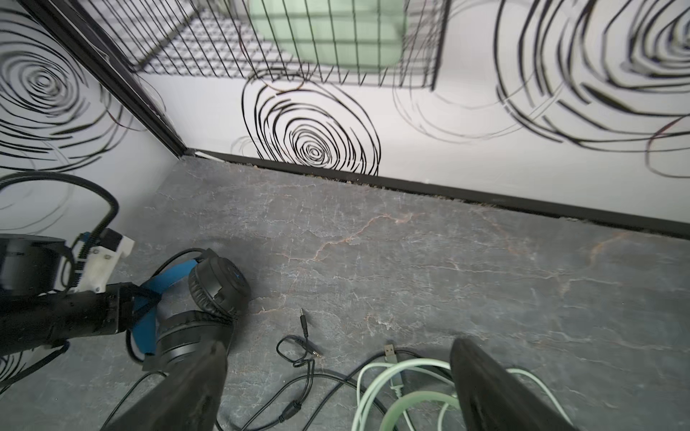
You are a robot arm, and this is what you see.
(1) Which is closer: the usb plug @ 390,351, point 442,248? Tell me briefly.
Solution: Should be the usb plug @ 390,351.
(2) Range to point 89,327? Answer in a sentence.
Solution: I'd estimate 32.6 centimeters.
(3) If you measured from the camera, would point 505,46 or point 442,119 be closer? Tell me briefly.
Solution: Point 505,46, it seems.
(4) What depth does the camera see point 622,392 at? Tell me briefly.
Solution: Depth: 27.5 centimeters.
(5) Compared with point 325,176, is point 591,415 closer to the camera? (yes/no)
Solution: yes
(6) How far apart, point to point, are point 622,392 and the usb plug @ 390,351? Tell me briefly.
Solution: About 26.1 centimeters, straight-line.
